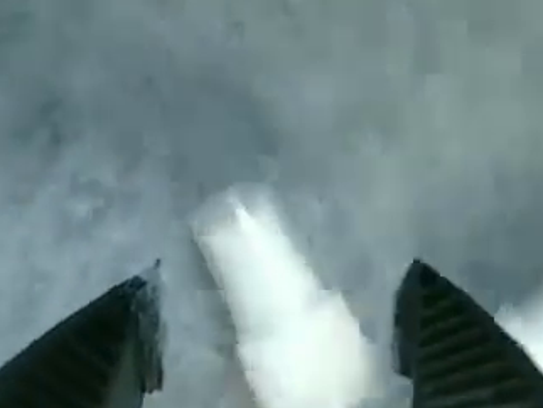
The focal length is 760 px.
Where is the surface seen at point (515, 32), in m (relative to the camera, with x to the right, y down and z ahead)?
(0.046, -0.033, 0.149)

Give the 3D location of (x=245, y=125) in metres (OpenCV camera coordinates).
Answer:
(-0.005, -0.015, 0.144)

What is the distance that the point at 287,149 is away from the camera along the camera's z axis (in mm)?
145

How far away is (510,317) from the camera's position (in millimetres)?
154

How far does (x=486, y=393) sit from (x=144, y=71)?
0.082 m

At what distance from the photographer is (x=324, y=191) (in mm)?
147

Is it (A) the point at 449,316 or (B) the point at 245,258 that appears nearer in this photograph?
(A) the point at 449,316

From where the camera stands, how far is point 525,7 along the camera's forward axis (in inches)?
5.88

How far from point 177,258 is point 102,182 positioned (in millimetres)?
21

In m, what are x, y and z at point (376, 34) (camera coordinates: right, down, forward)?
(0.020, -0.032, 0.146)

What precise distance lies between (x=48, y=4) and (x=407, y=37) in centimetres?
6.9

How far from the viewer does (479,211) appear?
151 mm

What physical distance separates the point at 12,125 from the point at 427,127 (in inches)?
3.14

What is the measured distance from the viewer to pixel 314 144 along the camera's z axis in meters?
0.146

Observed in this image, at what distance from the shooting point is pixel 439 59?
14.8 centimetres

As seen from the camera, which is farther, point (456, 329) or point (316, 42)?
point (316, 42)

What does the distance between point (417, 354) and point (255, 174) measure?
0.162 feet

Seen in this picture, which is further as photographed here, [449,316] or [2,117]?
[2,117]

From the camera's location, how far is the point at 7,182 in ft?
0.473

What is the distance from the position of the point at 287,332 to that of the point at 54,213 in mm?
50

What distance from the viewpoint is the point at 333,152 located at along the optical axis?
14.6cm
